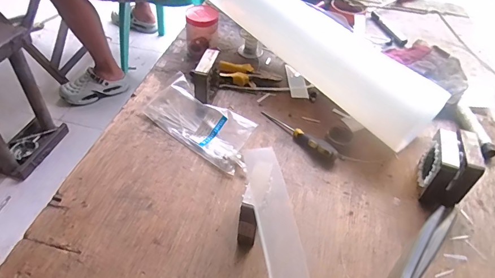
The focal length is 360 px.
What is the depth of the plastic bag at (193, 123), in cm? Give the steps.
Edges: (146, 105), (246, 173)
Real span parallel to the image plane ≈ 17.9 cm
Apparent span = √((246 - 146)² + (173 - 105)²) = 121 px
Depth = focal length · real span / apparent span = 360 · 17.9 / 121 = 53.3 cm
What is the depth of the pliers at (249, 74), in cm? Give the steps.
Edges: (218, 72), (282, 79)
Real span parallel to the image plane ≈ 11.2 cm
Apparent span = √((282 - 218)² + (79 - 72)²) = 64 px
Depth = focal length · real span / apparent span = 360 · 11.2 / 64 = 63.0 cm
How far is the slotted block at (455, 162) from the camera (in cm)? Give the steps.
Edges: (451, 130), (451, 206)
Real span parallel to the image plane ≈ 10.1 cm
Apparent span = 206 - 130 = 76 px
Depth = focal length · real span / apparent span = 360 · 10.1 / 76 = 47.8 cm
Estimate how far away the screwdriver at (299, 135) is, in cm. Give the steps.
Edges: (261, 111), (335, 160)
Real span parallel to the image plane ≈ 13.4 cm
Apparent span = √((335 - 261)² + (160 - 111)²) = 89 px
Depth = focal length · real span / apparent span = 360 · 13.4 / 89 = 54.2 cm
